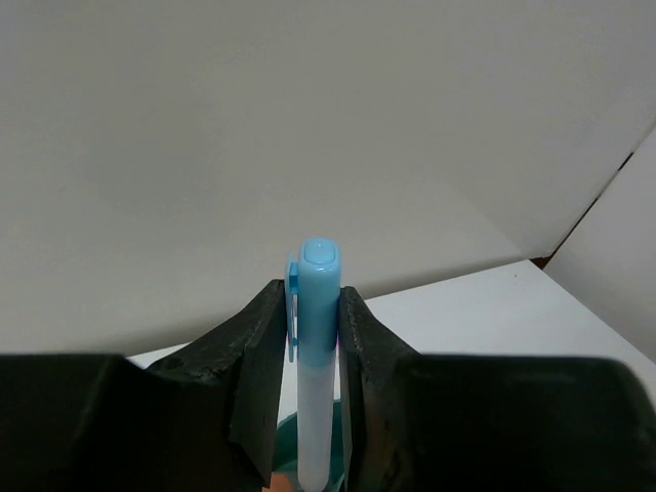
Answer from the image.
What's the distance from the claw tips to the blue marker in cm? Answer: about 2.5 centimeters
